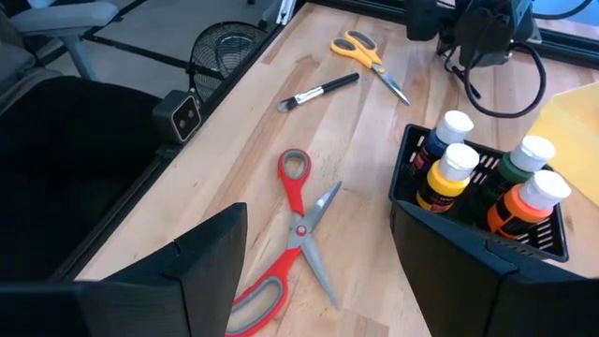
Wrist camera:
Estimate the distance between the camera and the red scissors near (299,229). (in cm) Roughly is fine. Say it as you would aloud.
thirty-one centimetres

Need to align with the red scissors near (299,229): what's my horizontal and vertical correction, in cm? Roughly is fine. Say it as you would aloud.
left one centimetre; down eleven centimetres

